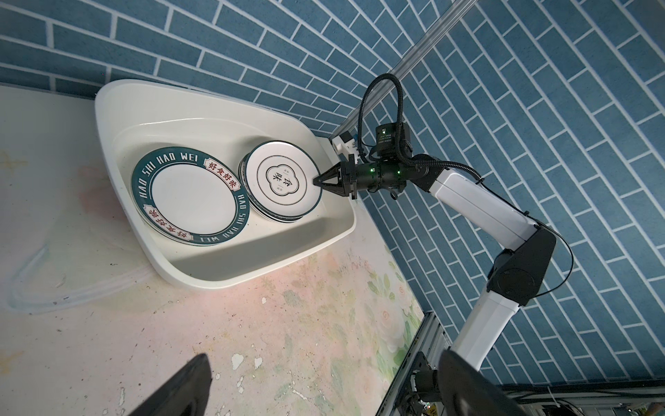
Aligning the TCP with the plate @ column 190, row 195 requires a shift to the left.
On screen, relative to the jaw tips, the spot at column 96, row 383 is lower.
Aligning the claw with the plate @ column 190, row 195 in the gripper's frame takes 22.8 centimetres to the left and 5.1 centimetres down.
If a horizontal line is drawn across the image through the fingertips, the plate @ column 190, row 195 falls above it.
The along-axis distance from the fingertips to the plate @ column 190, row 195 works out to 30.9 centimetres.
